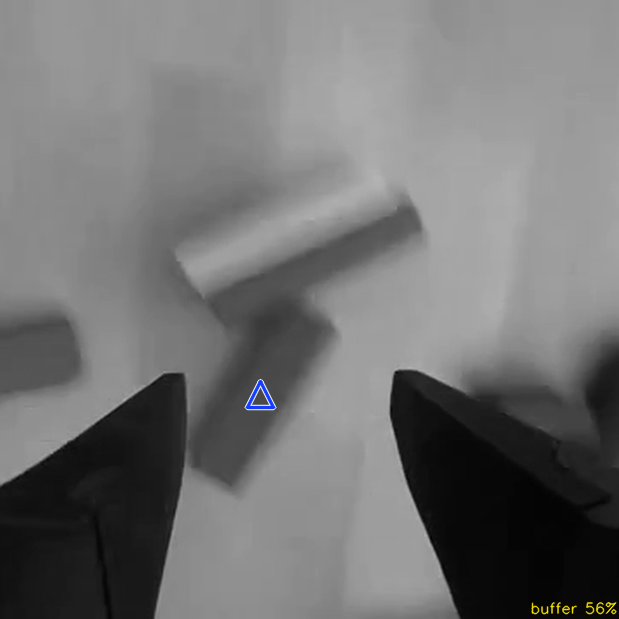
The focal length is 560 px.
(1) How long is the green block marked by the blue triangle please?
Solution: Around 7 centimetres
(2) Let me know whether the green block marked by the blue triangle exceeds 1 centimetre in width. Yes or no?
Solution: Yes
